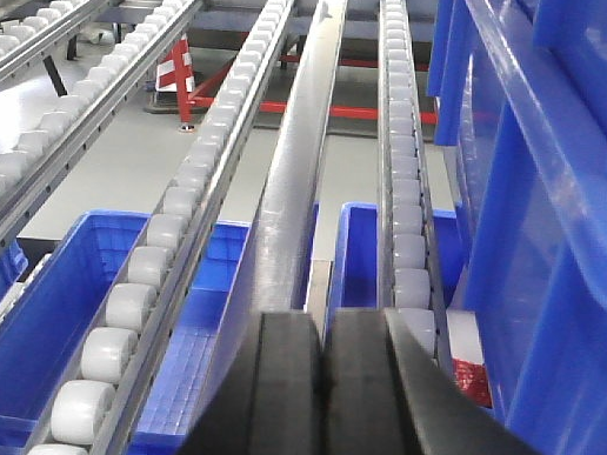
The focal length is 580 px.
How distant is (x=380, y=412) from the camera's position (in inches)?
3.44

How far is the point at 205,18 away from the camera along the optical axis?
0.958 meters

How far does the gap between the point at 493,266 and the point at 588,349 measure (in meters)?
0.110

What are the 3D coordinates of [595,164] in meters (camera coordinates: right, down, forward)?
(0.090, -0.020, 0.178)

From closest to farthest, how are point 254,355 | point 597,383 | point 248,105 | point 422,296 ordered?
1. point 254,355
2. point 597,383
3. point 422,296
4. point 248,105

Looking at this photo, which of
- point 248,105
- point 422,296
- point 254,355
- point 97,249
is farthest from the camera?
point 97,249

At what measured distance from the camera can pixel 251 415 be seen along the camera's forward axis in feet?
0.277

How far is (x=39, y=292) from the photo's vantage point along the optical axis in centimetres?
94.2

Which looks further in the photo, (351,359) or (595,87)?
(595,87)

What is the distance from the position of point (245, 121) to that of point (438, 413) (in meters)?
0.543

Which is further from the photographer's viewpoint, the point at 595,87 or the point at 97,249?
the point at 97,249

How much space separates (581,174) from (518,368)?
125 millimetres

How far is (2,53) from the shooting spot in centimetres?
66.6

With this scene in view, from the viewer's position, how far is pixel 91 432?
29.5cm

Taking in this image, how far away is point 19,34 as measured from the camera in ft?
2.372

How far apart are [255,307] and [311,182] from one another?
137mm

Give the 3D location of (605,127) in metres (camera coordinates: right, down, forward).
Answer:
(0.103, -0.034, 0.196)

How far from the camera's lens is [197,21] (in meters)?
0.947

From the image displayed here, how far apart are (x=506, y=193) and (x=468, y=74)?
179 millimetres

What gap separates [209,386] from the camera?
269mm

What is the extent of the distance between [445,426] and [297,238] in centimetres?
29.0

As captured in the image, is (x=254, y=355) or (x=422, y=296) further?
(x=422, y=296)

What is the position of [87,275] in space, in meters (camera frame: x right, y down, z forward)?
(-0.396, 0.088, 1.087)
